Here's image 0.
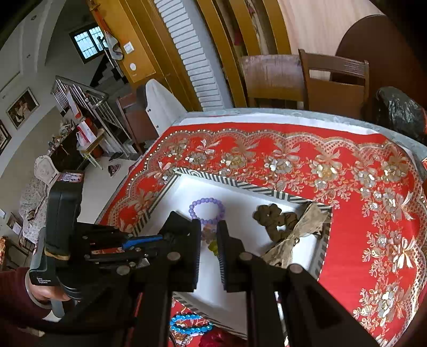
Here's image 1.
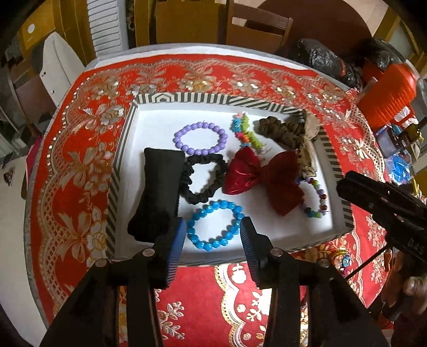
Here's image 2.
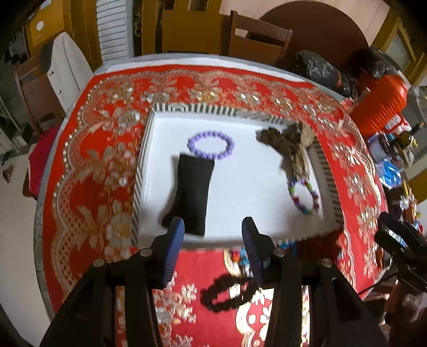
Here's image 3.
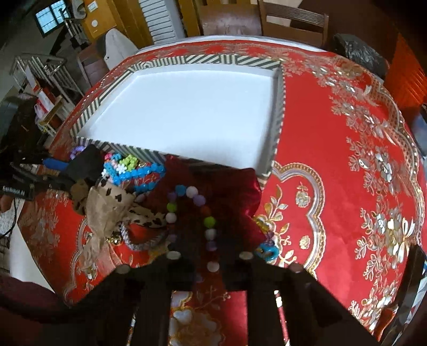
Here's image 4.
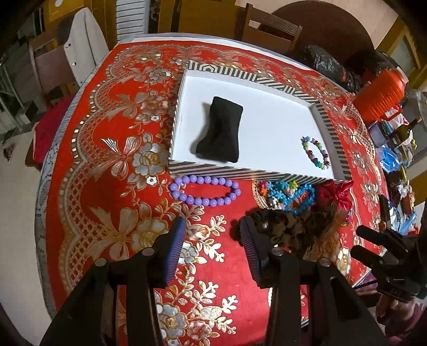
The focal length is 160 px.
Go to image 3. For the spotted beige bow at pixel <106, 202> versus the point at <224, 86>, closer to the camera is the spotted beige bow at pixel <106, 202>.
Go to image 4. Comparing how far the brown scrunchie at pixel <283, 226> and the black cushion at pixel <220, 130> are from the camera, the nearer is the brown scrunchie.
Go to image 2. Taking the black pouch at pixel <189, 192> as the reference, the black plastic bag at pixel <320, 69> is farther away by 16 in.
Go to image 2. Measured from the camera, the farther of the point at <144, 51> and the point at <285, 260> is the point at <144, 51>.
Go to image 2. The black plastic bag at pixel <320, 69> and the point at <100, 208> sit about 42 in from each other.
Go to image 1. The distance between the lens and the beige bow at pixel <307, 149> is 9 in.
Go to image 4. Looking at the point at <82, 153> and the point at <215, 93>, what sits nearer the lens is the point at <82, 153>.
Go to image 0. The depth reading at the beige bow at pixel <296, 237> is 8 in.
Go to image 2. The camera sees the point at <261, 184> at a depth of 10 in.
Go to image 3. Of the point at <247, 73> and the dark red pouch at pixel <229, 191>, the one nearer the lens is the dark red pouch at pixel <229, 191>.
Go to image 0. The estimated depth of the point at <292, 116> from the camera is 17 in.
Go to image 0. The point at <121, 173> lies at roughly 78 in from the camera.
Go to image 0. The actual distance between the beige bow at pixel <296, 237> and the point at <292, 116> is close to 15 in.
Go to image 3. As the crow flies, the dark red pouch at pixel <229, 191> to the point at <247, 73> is 10 in.
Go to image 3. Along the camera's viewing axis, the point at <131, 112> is 9 in out.
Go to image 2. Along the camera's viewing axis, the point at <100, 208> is 8 in out.
